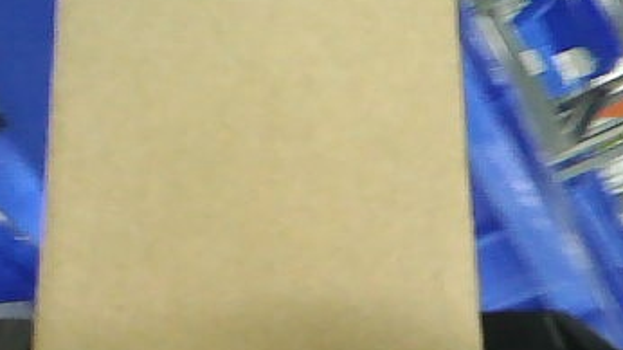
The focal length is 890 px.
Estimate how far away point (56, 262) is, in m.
0.095
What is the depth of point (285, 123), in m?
0.097
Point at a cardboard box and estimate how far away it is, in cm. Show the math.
Pixel: (256, 143)
Opposite edges: (49, 160), (467, 160)
Apparent size = 467 − 49 = 418 px
Real size ≈ 4.6 cm
Distance from the camera = focal length × real size ÷ apparent size = 890 × 4.6 ÷ 418 = 9.8 cm
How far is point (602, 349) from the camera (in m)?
0.094
